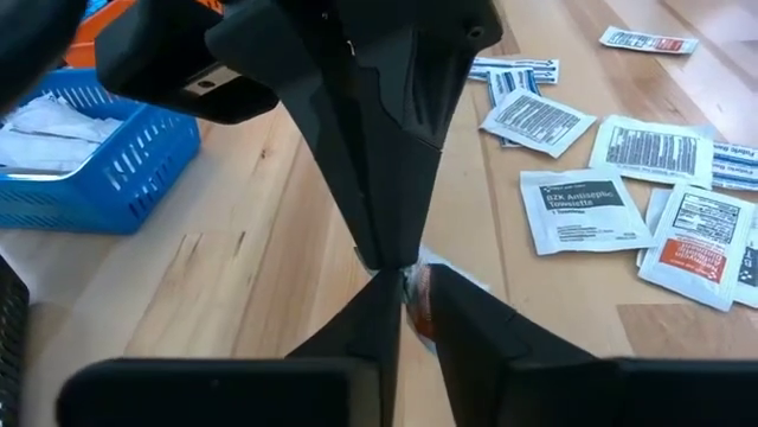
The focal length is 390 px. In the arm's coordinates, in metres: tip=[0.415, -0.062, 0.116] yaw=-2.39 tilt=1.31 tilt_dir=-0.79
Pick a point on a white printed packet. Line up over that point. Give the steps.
White printed packet: at (583, 214)
Where the gripper would land: (429, 404)
Offset right in the picture ≈ 0.087 m
Offset up in the picture ≈ 0.080 m
Picture right, in the arm's axes = (cos(yaw), sin(yaw)) = (cos(-2.39), sin(-2.39)) = (-0.731, -0.683)
Picture up, in the arm's axes = (-sin(yaw), cos(yaw)) = (0.683, -0.731)
Move = offset right × picture right + offset up × picture up = 0.087 × (-0.731, -0.683) + 0.080 × (0.683, -0.731) = (-0.009, -0.118) m
New position = tip + move = (0.415, -0.062) + (-0.009, -0.118) = (0.406, -0.180) m
Length of the move = √((-0.009)² + (-0.118)²) = 0.118 m
Lined up before moving (within 0.02 m)? 0.118 ≥ 0.02, so no
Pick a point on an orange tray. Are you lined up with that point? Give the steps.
Orange tray: at (79, 55)
Where the gripper would land: (429, 404)
Offset right in the picture ≈ -0.257 m
Offset up in the picture ≈ 0.257 m
Picture right, in the arm's axes = (cos(yaw), sin(yaw)) = (cos(-2.39), sin(-2.39)) = (-0.731, -0.683)
Picture up, in the arm's axes = (-sin(yaw), cos(yaw)) = (0.683, -0.731)
Move = offset right × picture right + offset up × picture up = -0.257 × (-0.731, -0.683) + 0.257 × (0.683, -0.731) = (0.363, -0.012) m
New position = tip + move = (0.415, -0.062) + (0.363, -0.012) = (0.778, -0.074) m
Length of the move = √(0.363² + (-0.012)²) = 0.363 m
Lined up (within 0.02 m)? 0.363 ≥ 0.02, so no
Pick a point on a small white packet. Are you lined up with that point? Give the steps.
Small white packet: at (543, 125)
Where the gripper would land: (429, 404)
Offset right in the picture ≈ 0.091 m
Offset up in the picture ≈ 0.156 m
Picture right, in the arm's axes = (cos(yaw), sin(yaw)) = (cos(-2.39), sin(-2.39)) = (-0.731, -0.683)
Picture up, in the arm's axes = (-sin(yaw), cos(yaw)) = (0.683, -0.731)
Move = offset right × picture right + offset up × picture up = 0.091 × (-0.731, -0.683) + 0.156 × (0.683, -0.731) = (0.040, -0.176) m
New position = tip + move = (0.415, -0.062) + (0.040, -0.176) = (0.455, -0.238) m
Length of the move = √(0.040² + (-0.176)²) = 0.180 m
Lined up (within 0.02 m)? 0.180 ≥ 0.02, so no
